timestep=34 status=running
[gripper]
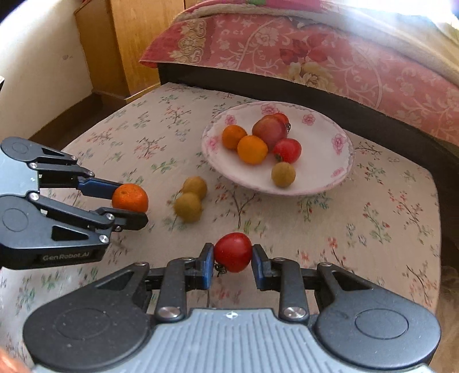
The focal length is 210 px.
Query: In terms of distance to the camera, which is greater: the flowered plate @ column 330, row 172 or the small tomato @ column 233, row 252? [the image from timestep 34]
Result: Comparing how far the flowered plate @ column 330, row 172 and the small tomato @ column 233, row 252 are from the camera, the farther is the flowered plate.
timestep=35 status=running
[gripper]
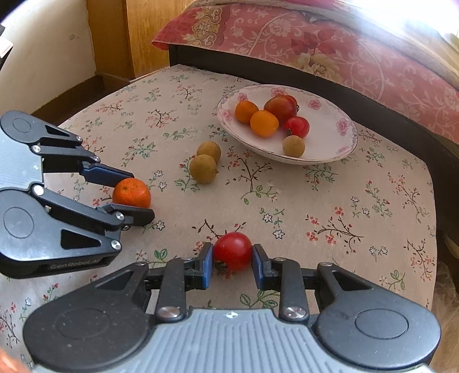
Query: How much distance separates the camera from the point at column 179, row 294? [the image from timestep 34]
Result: As far as I can tell, the point at column 179, row 294 is 67 millimeters from the camera.
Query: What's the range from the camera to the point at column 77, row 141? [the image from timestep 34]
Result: Seen from the camera, the point at column 77, row 141 lies at a depth of 316 millimeters.
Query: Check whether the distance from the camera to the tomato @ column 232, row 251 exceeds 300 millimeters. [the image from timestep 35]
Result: No
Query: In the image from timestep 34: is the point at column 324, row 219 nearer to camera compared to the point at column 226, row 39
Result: Yes
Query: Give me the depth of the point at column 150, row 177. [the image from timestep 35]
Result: The image puts the point at column 150, row 177 at a depth of 219 millimeters.
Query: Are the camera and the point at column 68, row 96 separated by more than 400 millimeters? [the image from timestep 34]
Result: Yes
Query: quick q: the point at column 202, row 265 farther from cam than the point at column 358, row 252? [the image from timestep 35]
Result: No
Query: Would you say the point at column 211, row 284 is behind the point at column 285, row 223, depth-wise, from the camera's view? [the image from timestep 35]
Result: No
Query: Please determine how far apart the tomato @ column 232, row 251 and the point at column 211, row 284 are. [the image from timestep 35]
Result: The direct distance between the tomato @ column 232, row 251 and the point at column 211, row 284 works out to 42 millimeters.
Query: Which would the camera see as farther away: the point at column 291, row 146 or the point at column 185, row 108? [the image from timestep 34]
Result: Looking at the point at column 291, row 146 and the point at column 185, row 108, the one further back is the point at column 185, row 108.
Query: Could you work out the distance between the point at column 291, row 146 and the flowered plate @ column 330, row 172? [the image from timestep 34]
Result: A straight line from the point at column 291, row 146 to the flowered plate @ column 330, row 172 would be 53 millimeters long.
